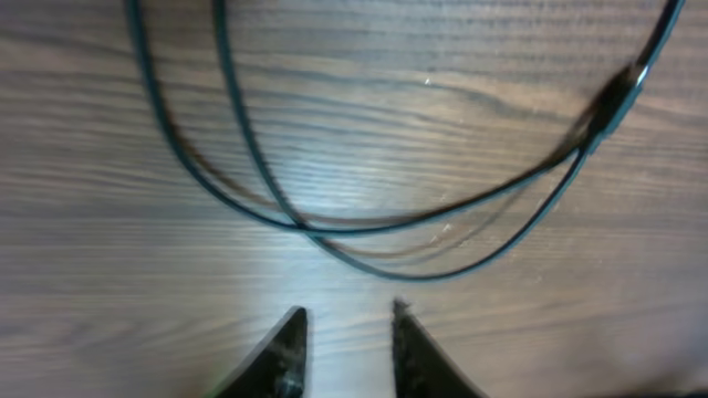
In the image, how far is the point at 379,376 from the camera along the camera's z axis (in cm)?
30.8

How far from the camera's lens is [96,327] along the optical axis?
0.699 ft

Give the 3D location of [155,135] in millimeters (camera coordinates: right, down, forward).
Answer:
(-81, -26, 144)

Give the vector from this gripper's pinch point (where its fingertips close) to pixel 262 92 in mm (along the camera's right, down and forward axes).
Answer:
(-35, -75, 44)

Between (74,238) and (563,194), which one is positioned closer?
(74,238)

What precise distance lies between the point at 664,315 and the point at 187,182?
0.396 metres

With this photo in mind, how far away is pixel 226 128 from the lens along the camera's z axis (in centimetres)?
14.7

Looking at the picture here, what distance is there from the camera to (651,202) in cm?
21.5

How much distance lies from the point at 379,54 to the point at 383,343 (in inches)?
8.43

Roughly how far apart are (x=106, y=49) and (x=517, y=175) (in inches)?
7.27

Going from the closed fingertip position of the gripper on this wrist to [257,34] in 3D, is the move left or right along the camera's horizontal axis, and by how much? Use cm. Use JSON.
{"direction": "left", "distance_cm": 3.4}

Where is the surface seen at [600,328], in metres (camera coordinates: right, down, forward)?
(0.214, 0.113, 0.311)

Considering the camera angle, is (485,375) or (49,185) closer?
(49,185)

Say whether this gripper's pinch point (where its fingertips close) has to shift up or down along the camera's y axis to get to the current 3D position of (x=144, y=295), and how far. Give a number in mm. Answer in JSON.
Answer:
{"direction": "down", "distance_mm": 21}

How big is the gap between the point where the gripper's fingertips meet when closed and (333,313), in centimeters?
15.0

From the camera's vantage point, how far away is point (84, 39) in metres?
0.119

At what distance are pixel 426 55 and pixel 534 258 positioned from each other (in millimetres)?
159

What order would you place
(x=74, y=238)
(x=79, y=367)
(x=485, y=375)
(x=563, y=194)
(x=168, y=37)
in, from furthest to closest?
(x=485, y=375), (x=79, y=367), (x=563, y=194), (x=74, y=238), (x=168, y=37)

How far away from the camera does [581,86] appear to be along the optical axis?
0.158 metres

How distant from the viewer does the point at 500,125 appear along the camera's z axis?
0.165m

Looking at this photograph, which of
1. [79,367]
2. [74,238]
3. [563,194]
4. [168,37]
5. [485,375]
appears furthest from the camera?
[485,375]

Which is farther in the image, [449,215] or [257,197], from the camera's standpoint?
[449,215]

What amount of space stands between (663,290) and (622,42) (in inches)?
9.35

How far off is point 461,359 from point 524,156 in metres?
0.207

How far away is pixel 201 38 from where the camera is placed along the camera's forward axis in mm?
124

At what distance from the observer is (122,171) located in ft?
0.497

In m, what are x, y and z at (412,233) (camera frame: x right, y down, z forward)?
(0.032, 0.019, 0.202)
